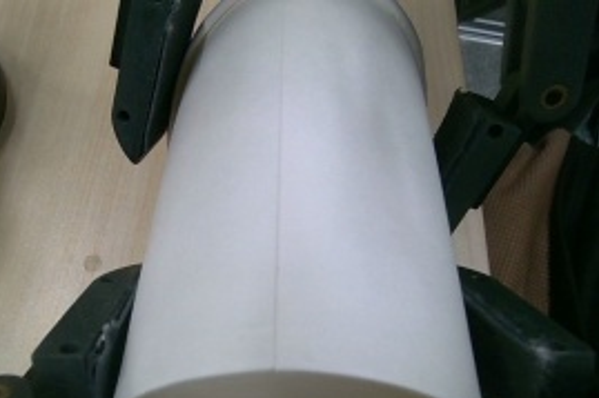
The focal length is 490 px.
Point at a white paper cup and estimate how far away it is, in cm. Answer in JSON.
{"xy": [306, 361], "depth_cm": 5.1}
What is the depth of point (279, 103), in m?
0.073
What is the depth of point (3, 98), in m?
0.188
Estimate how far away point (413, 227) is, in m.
0.067
